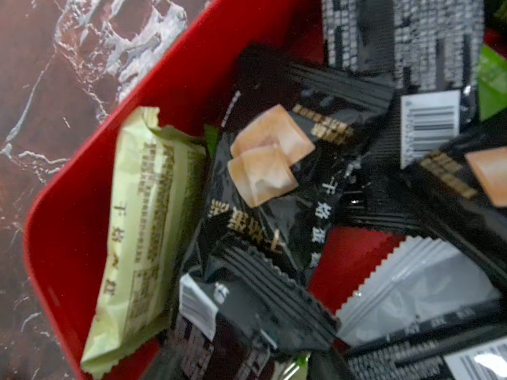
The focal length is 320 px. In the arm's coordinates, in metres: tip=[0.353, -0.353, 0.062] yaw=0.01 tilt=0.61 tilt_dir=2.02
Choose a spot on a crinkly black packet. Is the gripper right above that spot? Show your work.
Crinkly black packet: at (234, 329)
Where the gripper would land: (246, 357)
Gap right in the image ≈ -0.003 m
Gap up in the image ≈ 0.009 m
Image right, in the arm's axes = (cos(yaw), sin(yaw)) = (cos(0.01), sin(0.01)) = (1.000, 0.010)
Image up, in the arm's axes = (-sin(yaw), cos(yaw)) = (-0.010, 1.000)
Move = gap right × image right + gap up × image up = -0.003 × (1.000, 0.010) + 0.009 × (-0.010, 1.000) = (-0.003, 0.009) m
Goal = tip + move = (0.353, -0.353) + (-0.003, 0.009) = (0.350, -0.344) m
Distance to move = √((-0.003)² + 0.009²) = 0.009 m
Lined up (within 0.02 m)? 0.009 < 0.02, so yes
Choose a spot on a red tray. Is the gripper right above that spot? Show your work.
Red tray: at (224, 29)
Where the gripper would land: (246, 357)
Gap right in the image ≈ -0.005 m
Gap up in the image ≈ 0.092 m
Image right, in the arm's axes = (cos(yaw), sin(yaw)) = (cos(0.01), sin(0.01)) = (1.000, 0.010)
Image up, in the arm's axes = (-sin(yaw), cos(yaw)) = (-0.010, 1.000)
Move = gap right × image right + gap up × image up = -0.005 × (1.000, 0.010) + 0.092 × (-0.010, 1.000) = (-0.006, 0.092) m
Goal = tip + move = (0.353, -0.353) + (-0.006, 0.092) = (0.347, -0.261) m
Distance to move = √((-0.006)² + 0.092²) = 0.092 m
Lined up (within 0.02 m)? 0.092 ≥ 0.02, so no
